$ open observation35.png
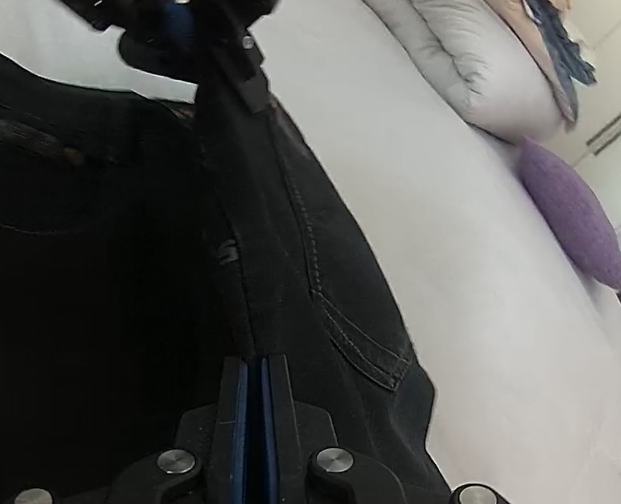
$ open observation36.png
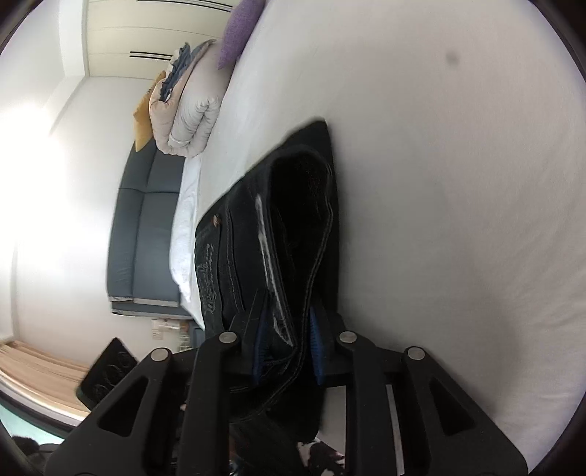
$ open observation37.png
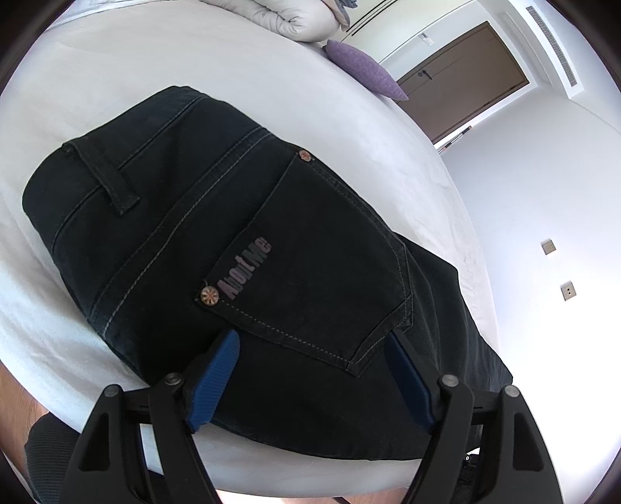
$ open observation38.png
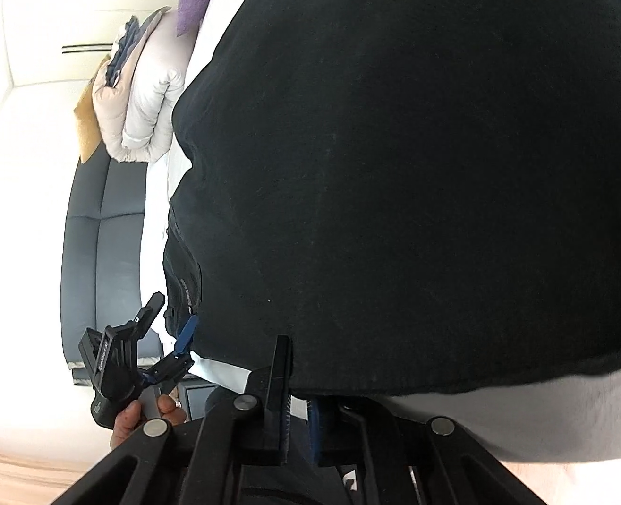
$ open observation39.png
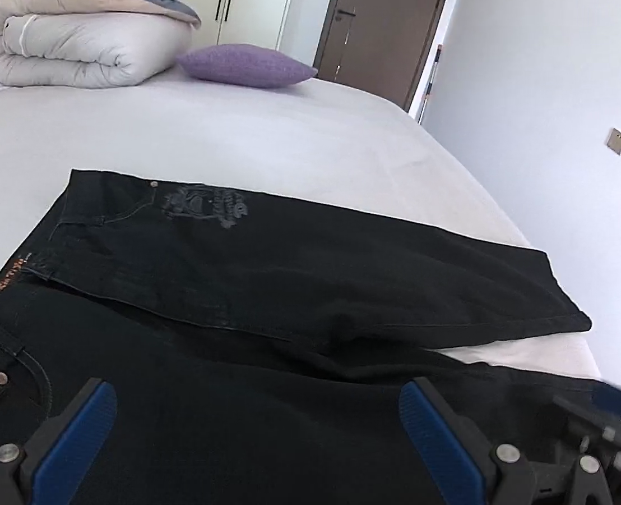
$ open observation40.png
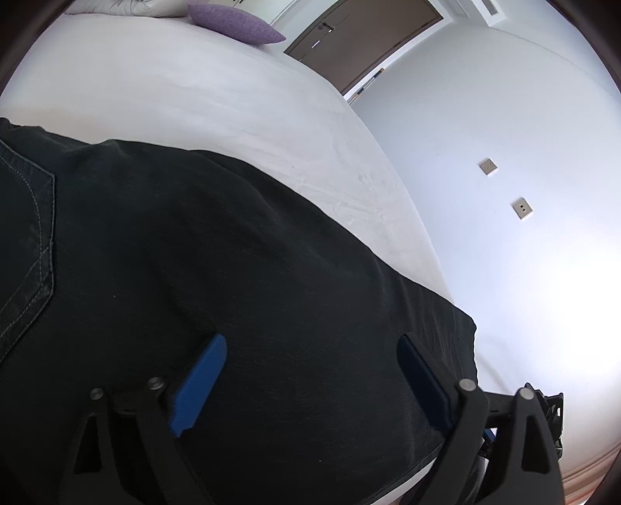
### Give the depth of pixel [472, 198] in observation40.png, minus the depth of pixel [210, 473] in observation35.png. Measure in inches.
42.0

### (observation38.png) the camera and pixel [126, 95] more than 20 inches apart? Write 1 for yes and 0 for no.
1

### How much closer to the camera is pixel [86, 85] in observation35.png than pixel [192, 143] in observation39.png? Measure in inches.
10.0

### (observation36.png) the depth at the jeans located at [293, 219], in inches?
5.1

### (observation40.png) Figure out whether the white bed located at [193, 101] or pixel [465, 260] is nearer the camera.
white bed located at [193, 101]

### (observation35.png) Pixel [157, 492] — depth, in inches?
2.7

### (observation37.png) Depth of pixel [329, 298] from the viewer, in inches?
6.2

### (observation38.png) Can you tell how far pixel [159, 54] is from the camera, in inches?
33.9

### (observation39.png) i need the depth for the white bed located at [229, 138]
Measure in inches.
24.4

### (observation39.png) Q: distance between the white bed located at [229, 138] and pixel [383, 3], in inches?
113.0

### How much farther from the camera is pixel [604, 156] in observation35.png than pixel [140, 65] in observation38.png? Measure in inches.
55.6

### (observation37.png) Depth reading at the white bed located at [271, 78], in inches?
12.4

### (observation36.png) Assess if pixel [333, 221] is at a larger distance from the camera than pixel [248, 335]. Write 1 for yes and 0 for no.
1

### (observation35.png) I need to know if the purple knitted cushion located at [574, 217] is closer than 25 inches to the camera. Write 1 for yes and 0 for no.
0

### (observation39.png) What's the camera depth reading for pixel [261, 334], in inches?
10.6

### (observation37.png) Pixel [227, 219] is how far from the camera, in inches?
5.1

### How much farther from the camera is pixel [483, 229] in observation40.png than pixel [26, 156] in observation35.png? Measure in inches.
33.1

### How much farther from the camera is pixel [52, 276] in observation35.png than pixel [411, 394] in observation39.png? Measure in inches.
4.0

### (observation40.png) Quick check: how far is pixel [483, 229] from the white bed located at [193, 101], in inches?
54.9

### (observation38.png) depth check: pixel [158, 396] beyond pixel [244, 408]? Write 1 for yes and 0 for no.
1

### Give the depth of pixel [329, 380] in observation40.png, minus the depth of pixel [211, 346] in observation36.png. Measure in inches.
3.1

